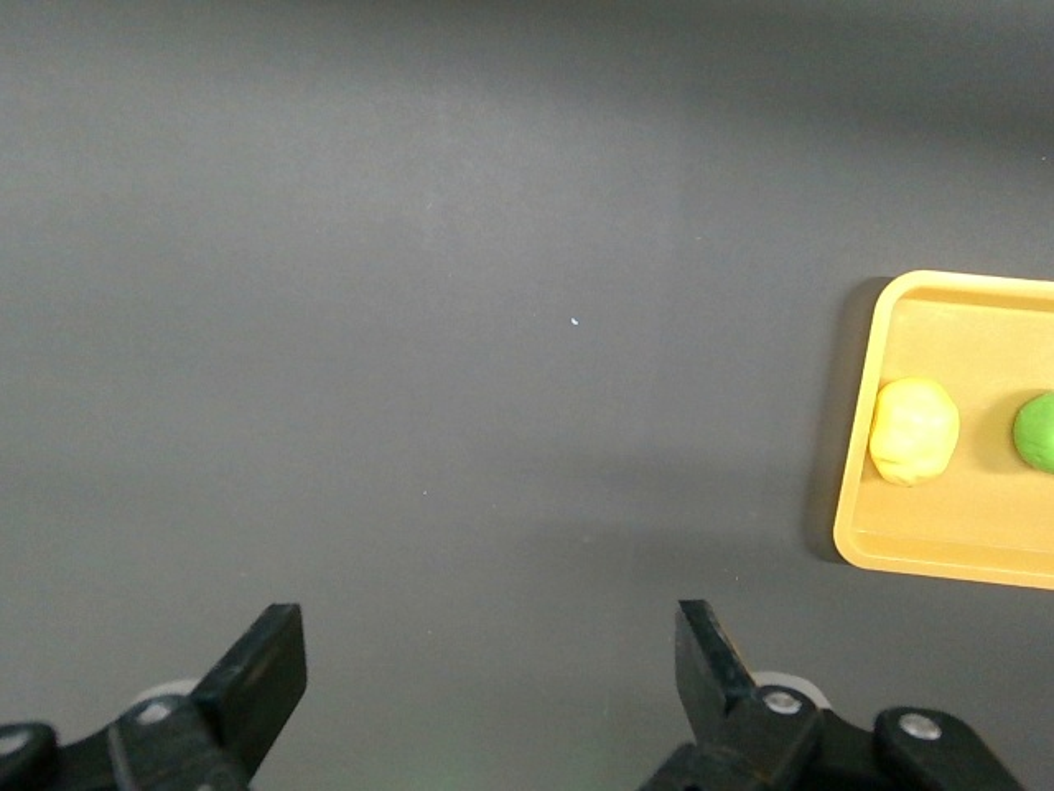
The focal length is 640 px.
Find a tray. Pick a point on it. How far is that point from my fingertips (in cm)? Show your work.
Where the fingertips would meet: pixel (492, 644), depth ≈ 16.4 cm
Tray: pixel (975, 333), depth ≈ 54.9 cm
Ahead = object depth - fingertip depth = 54.9 - 16.4 = 38.5 cm
Right of the fingertips ≈ 39.6 cm
Down from the fingertips ≈ -12.2 cm
Distance = √(ahead² + right² + down²) = √(38.5² + 39.6² + (-12.2)²) = 56.6 cm
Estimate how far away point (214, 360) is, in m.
0.599
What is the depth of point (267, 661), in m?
0.130
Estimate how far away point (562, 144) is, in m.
0.548
